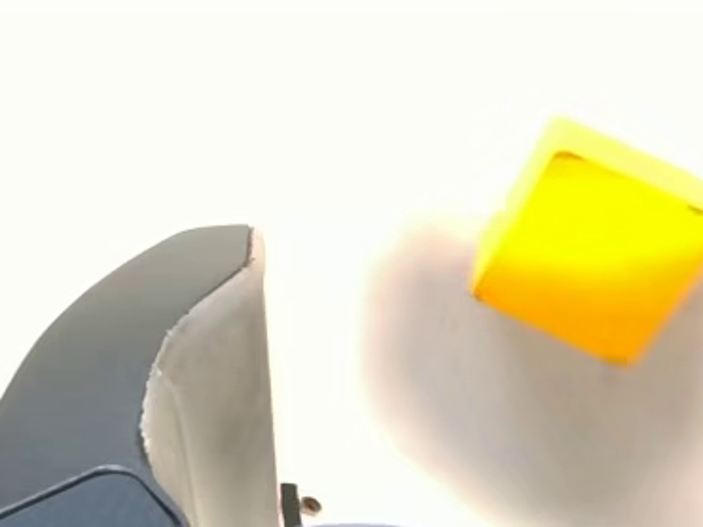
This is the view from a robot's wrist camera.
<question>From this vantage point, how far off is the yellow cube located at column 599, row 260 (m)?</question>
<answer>roughly 0.17 m</answer>
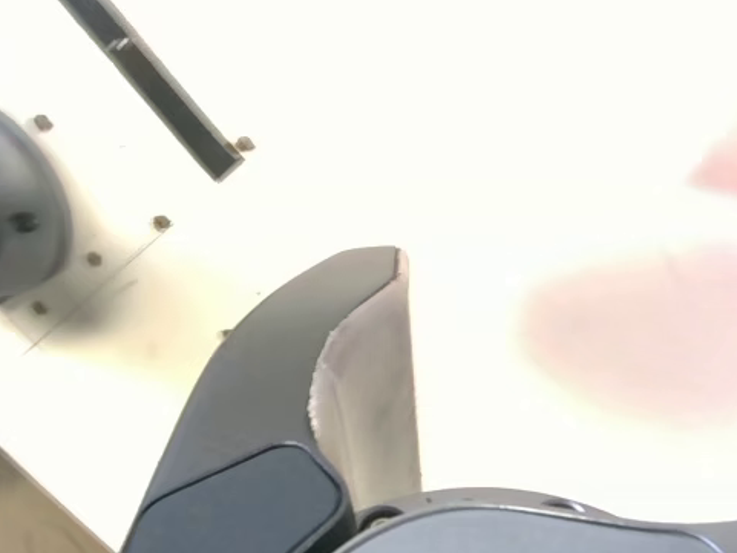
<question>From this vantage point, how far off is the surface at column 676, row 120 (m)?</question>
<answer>roughly 0.21 m</answer>
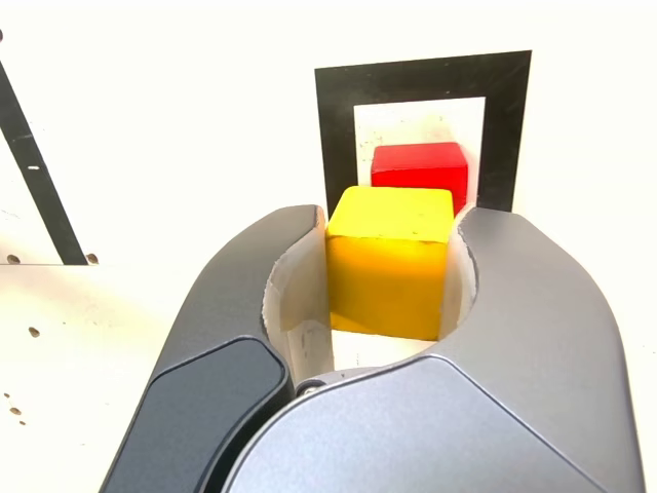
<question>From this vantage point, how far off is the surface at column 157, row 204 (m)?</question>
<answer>roughly 0.24 m</answer>
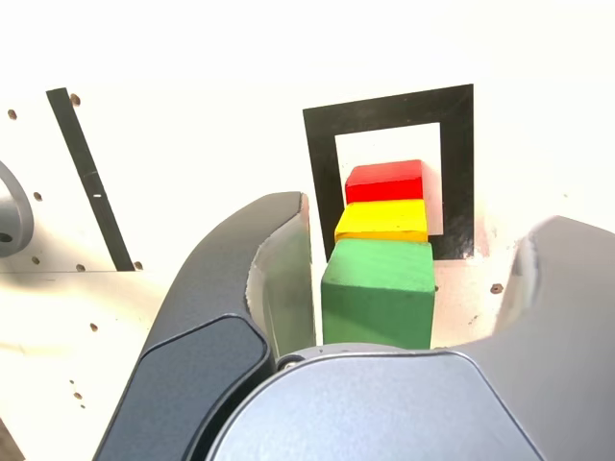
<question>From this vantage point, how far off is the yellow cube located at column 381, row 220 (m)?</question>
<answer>roughly 0.17 m</answer>
